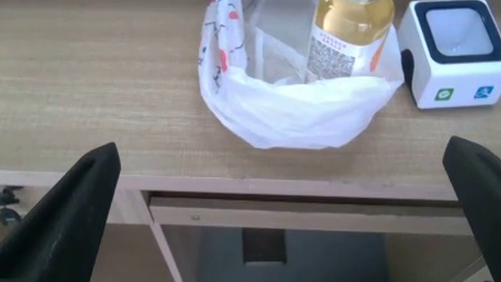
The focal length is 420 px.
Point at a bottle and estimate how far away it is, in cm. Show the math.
Pixel: (356, 7)
Edges: (317, 10), (390, 25)
Size in the image = √((390 − 317)² + (25 − 10)²) = 75 px
Real size ≈ 6.0 cm
Distance = focal length × real size ÷ size in the image = 420 × 6.0 ÷ 75 = 33.6 cm
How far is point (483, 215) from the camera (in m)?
0.108
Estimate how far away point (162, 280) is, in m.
0.916
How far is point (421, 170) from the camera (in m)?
0.407
